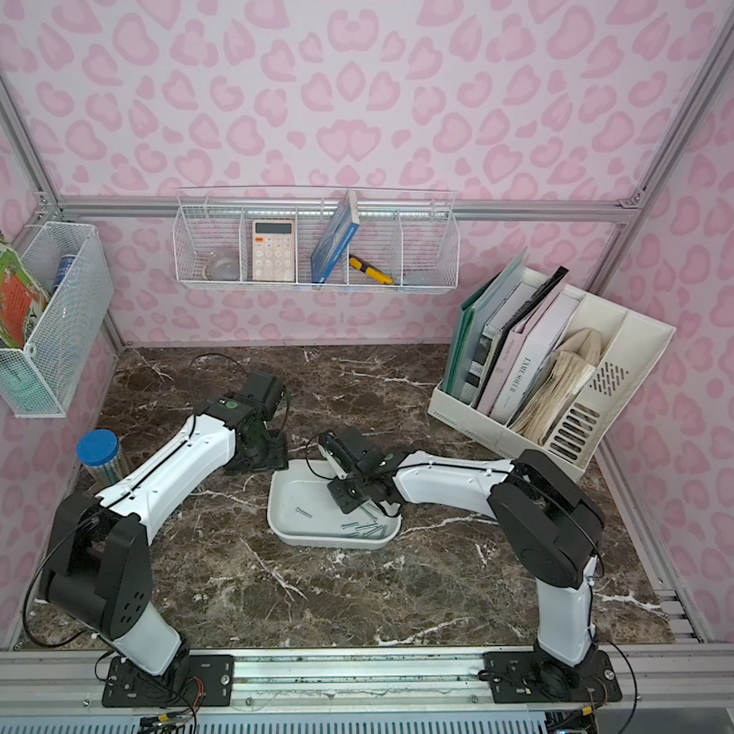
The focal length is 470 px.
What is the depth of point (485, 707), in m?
0.726
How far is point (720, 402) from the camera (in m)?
0.807
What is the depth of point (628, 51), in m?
0.784
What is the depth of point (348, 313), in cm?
121.2
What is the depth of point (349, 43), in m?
0.777
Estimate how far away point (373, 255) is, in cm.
106.3
